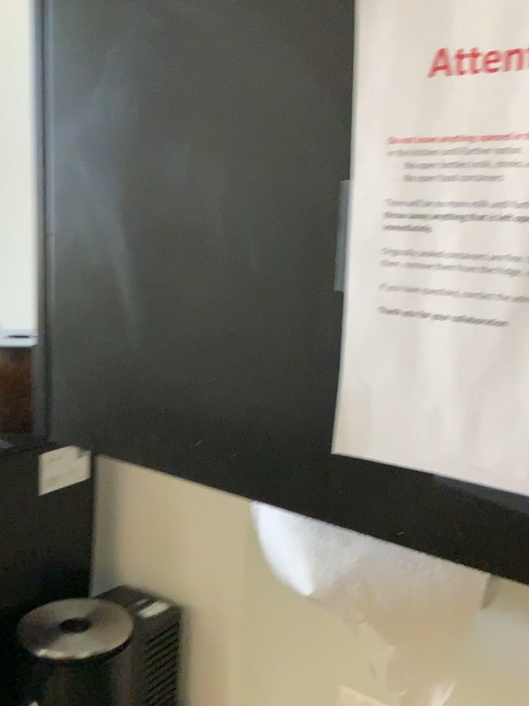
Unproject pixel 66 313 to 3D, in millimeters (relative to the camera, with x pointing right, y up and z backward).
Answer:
(-174, 35, -721)

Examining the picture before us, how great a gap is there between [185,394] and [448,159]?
28 centimetres

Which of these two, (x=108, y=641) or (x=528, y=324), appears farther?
(x=108, y=641)

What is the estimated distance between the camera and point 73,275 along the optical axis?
716mm

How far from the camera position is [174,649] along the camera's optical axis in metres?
1.14

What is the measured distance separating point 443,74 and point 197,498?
0.76m

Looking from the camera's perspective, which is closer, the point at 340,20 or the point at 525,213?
the point at 525,213

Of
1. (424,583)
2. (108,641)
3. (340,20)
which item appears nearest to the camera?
(340,20)

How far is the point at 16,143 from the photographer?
1.27 m

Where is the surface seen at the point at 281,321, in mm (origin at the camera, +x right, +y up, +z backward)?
(13, 23, -599)

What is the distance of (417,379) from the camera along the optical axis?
532 mm

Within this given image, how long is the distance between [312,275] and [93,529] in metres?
0.77

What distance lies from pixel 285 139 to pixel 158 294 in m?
0.18

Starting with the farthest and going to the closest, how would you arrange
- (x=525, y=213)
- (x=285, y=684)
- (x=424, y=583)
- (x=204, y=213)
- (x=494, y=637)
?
1. (x=285, y=684)
2. (x=494, y=637)
3. (x=424, y=583)
4. (x=204, y=213)
5. (x=525, y=213)

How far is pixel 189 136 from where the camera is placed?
62cm

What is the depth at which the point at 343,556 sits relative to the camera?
0.80 metres

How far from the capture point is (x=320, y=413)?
1.93ft

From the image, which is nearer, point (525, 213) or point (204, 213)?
point (525, 213)

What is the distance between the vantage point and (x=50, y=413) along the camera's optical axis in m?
0.74

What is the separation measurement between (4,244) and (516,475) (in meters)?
1.02

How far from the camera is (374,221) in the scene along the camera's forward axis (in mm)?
539

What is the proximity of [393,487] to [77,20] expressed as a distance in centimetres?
45

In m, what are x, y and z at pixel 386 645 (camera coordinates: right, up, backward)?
(0.13, -0.31, -0.89)
